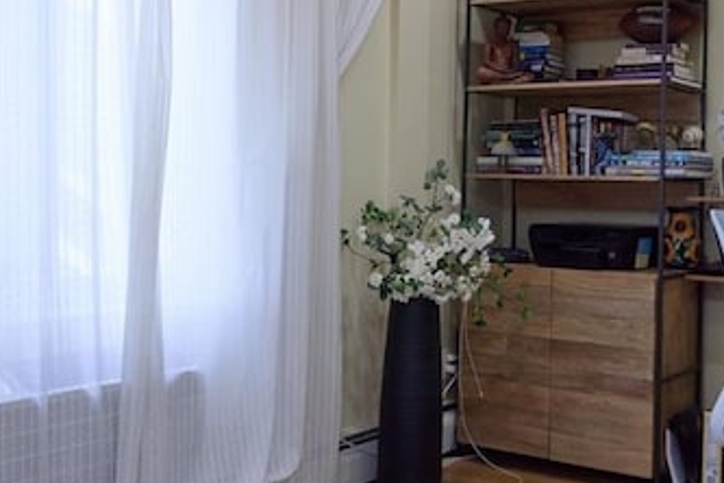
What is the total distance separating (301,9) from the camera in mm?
3062

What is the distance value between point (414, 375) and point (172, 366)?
893 mm

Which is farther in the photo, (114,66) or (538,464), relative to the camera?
(538,464)

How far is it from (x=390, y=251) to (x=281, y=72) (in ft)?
2.44

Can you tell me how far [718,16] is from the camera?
3694mm

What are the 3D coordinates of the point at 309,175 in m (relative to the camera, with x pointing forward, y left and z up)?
(3.11, 0.16, 0.21)

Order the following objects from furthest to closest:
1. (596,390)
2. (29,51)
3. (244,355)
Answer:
(596,390)
(244,355)
(29,51)

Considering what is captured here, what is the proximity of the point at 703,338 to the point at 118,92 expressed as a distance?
239cm

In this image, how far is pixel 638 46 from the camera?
3640 millimetres

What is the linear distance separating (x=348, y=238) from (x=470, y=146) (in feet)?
2.70

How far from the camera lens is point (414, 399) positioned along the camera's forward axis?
3.37m

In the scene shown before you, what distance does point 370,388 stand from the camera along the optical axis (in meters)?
3.69

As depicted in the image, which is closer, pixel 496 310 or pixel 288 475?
pixel 288 475

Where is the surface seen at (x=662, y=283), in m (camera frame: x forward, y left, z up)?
(3.46, -1.05, -0.15)

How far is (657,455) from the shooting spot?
348cm

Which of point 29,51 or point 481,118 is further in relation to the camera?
point 481,118

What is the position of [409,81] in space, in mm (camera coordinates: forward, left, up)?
(3728, -180, 600)

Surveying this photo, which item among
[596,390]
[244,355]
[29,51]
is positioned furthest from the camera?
[596,390]

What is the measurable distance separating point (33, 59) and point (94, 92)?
6.7 inches

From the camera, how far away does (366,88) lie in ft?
11.8

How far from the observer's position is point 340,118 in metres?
3.45

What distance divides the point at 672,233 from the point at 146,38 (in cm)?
208

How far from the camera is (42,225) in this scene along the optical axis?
245 centimetres
